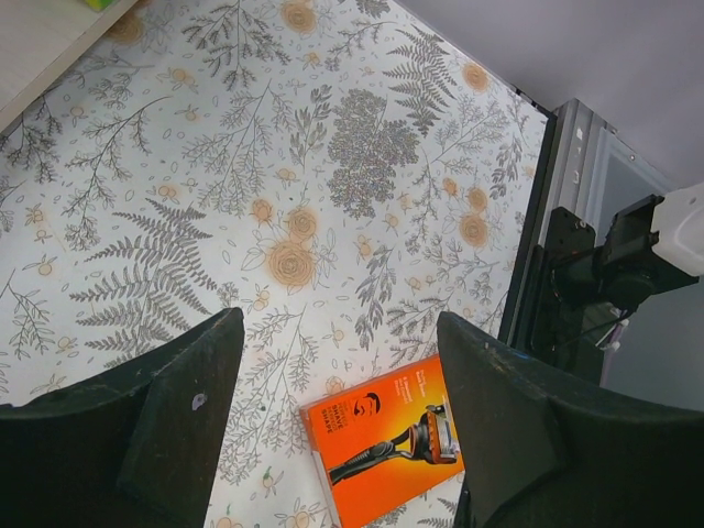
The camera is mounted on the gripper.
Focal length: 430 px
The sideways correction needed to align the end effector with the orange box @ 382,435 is 3 centimetres right.
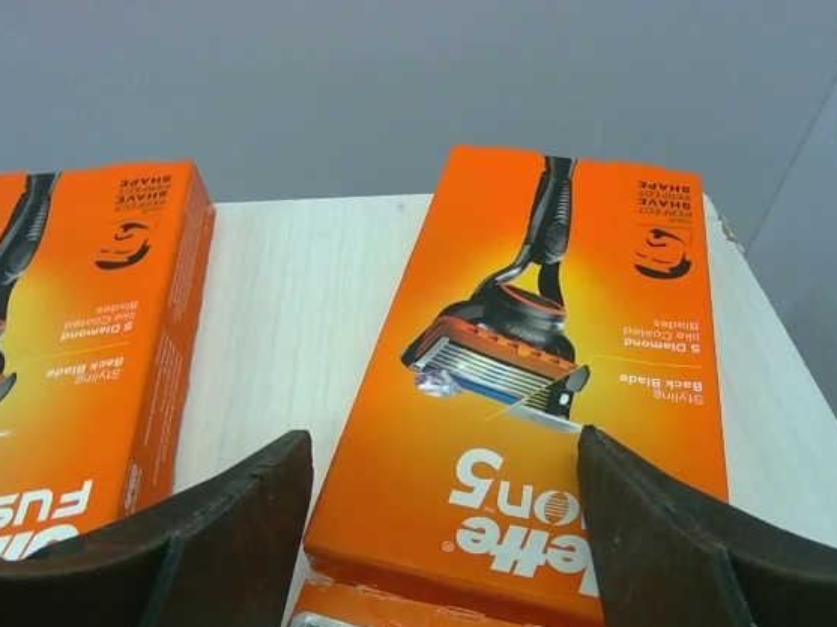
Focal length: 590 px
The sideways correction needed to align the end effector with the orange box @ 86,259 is 12 centimetres left.
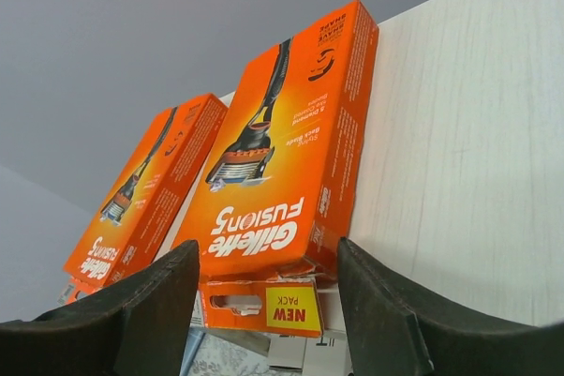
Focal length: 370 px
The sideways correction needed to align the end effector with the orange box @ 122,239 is 11 centimetres left.
